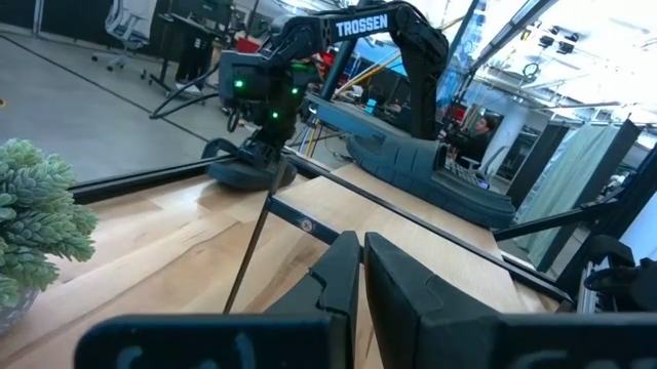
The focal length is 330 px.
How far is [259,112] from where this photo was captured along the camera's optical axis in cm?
52.4

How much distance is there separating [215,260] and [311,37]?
0.326m

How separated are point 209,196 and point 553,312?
0.666 meters

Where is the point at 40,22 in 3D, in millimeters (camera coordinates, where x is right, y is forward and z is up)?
(-3072, 3479, 1749)

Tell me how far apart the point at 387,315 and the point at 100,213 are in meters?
0.415

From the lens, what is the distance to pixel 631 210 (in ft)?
2.065

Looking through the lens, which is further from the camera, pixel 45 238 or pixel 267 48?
pixel 267 48

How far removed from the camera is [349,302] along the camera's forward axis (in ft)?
0.198

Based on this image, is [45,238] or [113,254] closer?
[45,238]

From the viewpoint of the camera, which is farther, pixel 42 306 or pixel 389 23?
pixel 389 23

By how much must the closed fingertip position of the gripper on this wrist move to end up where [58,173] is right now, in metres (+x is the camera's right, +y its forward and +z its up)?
(-0.176, 0.090, 0.027)

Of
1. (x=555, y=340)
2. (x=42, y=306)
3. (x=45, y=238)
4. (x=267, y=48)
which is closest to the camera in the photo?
(x=555, y=340)

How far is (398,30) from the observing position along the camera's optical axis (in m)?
0.552

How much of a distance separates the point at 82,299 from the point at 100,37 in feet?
15.210

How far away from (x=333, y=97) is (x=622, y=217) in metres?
0.863

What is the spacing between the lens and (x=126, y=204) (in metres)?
0.418

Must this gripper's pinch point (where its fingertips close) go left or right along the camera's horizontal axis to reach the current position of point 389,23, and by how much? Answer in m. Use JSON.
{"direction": "right", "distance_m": 0.084}

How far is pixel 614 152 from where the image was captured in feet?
8.827

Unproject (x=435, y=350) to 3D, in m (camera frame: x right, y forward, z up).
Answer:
(0.017, 0.052, -0.026)

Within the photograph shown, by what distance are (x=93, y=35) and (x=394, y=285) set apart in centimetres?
488.7

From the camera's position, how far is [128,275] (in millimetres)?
315

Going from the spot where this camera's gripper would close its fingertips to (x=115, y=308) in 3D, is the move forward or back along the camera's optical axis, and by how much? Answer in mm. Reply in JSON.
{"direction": "forward", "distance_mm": 169}

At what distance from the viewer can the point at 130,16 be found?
3.704 meters

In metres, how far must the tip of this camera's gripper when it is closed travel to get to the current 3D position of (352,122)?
0.947

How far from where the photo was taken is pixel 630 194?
62.4cm

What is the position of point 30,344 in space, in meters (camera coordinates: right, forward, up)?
(-0.208, 0.228, -0.109)

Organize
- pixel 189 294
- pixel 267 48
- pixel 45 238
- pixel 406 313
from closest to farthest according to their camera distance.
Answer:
pixel 406 313 → pixel 45 238 → pixel 189 294 → pixel 267 48
